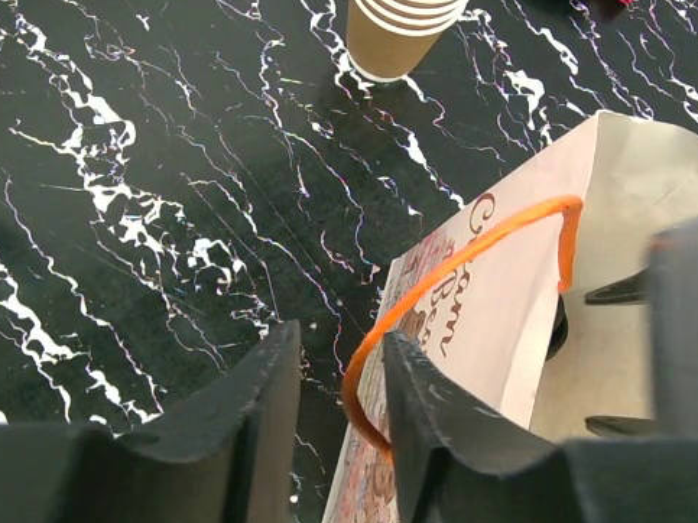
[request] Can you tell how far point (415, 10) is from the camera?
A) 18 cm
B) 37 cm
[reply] B
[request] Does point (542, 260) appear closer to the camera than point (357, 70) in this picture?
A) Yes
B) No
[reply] A
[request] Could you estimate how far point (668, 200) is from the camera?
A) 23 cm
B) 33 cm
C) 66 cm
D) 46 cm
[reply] A
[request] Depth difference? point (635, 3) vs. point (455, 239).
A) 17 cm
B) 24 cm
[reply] B
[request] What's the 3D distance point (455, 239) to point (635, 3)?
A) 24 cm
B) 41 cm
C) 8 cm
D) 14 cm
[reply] B
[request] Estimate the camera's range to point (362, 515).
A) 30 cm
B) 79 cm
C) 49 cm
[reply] A
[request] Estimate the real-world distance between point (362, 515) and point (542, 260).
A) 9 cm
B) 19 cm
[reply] B
